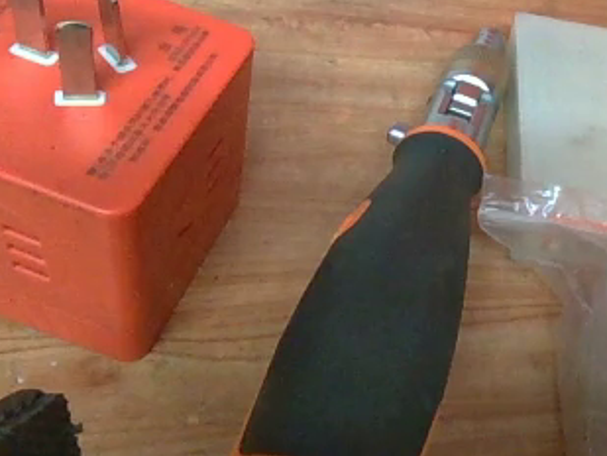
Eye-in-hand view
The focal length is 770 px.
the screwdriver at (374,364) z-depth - 14.9 cm
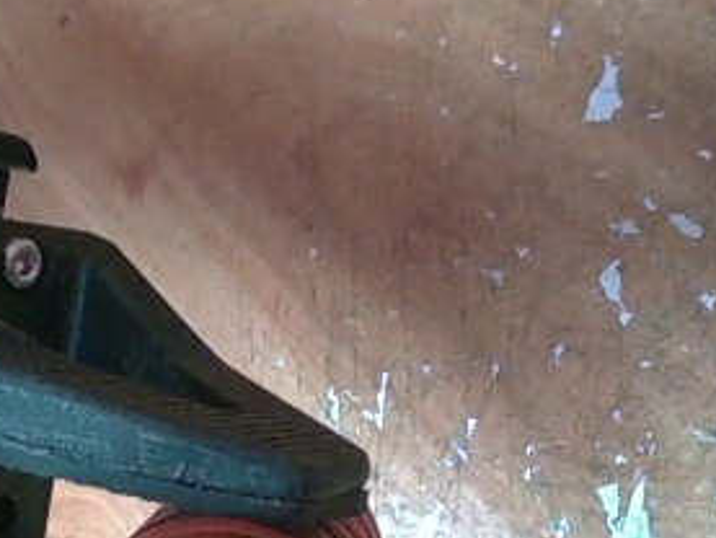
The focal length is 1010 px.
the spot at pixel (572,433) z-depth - 25.6 cm
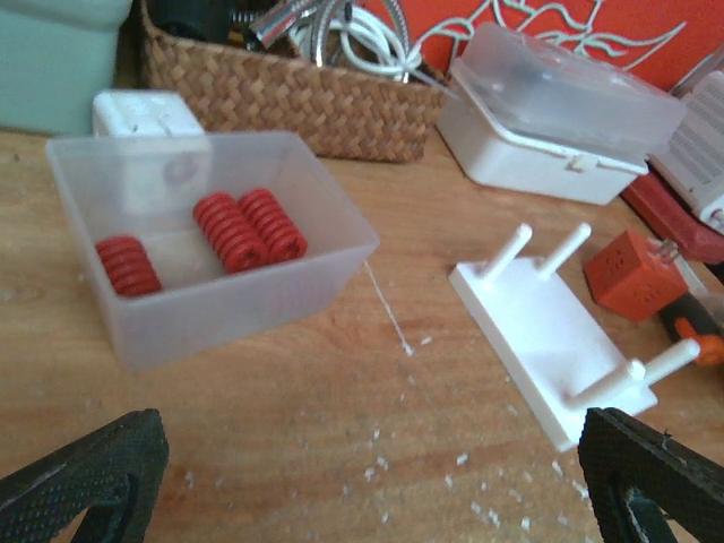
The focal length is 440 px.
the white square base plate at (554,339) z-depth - 35.3 cm
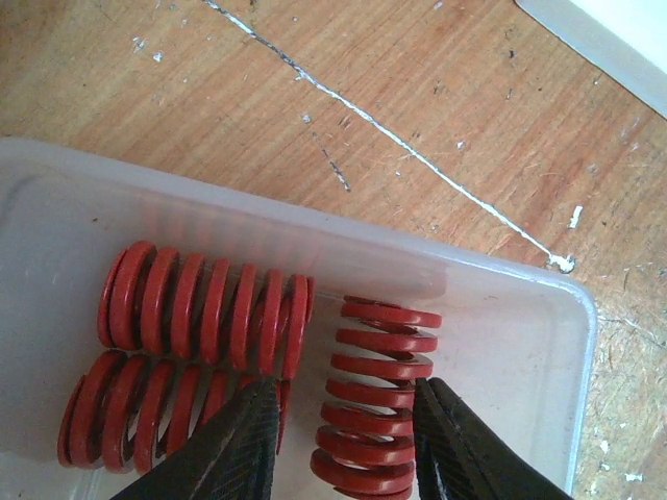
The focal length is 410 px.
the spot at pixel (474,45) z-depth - 15.6 cm
